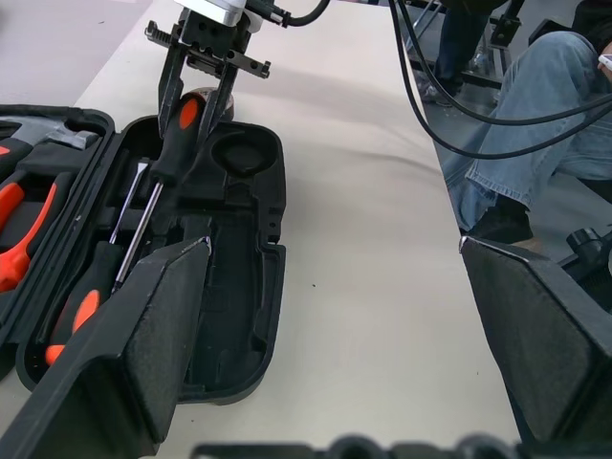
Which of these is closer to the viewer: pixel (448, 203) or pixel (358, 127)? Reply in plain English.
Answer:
Going with pixel (448, 203).
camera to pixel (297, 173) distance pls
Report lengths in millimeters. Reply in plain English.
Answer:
About 353 millimeters from the camera.
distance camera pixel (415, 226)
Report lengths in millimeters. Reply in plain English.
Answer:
328 millimeters.
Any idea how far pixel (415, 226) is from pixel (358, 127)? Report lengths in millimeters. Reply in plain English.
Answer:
Roughly 143 millimeters.
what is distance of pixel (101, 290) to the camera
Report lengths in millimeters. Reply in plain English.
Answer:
About 230 millimeters.
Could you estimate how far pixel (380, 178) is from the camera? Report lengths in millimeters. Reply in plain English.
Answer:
Approximately 363 millimeters.
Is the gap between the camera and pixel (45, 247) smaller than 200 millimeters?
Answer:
No.
